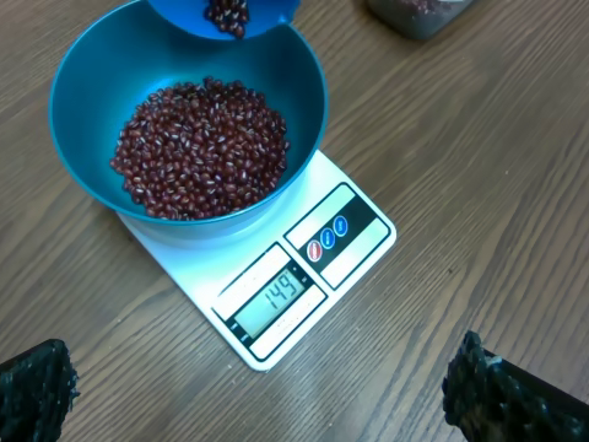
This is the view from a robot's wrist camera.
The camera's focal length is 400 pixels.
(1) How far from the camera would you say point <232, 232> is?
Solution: That's 27.7 cm.
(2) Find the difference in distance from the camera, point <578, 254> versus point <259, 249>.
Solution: Point <578, 254> is 4.9 cm farther back.
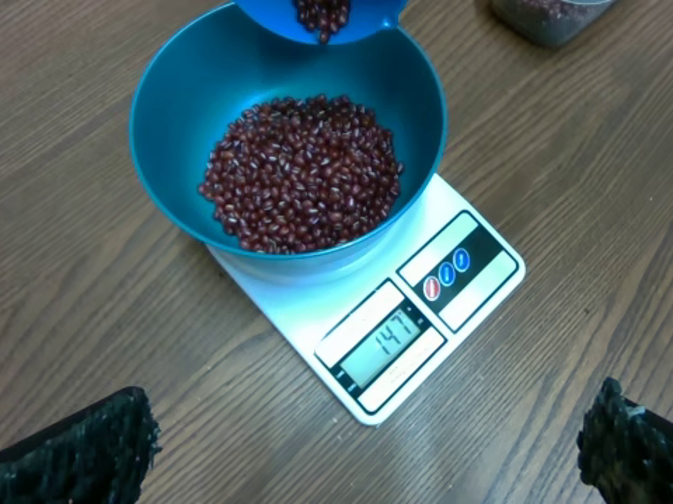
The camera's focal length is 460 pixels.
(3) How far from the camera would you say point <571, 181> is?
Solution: That's 33.7 cm.
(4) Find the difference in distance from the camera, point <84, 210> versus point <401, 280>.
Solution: Point <84, 210> is 5.0 cm farther back.
